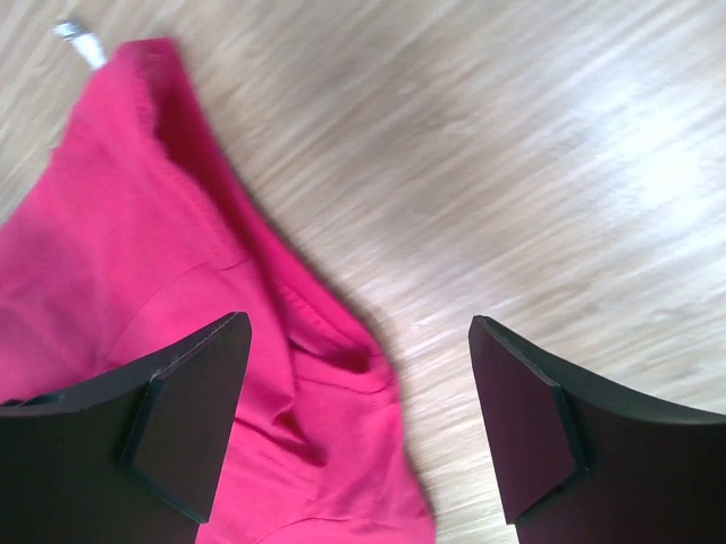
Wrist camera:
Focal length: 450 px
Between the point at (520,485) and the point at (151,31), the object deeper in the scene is the point at (151,31).
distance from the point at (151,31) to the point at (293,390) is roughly 194mm
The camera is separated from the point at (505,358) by 114mm.
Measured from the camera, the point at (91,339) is 281mm away.
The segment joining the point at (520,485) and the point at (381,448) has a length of 166mm.
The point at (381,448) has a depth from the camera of 258mm.
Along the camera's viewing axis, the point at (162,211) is 208mm out.
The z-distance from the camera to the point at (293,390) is 255mm.
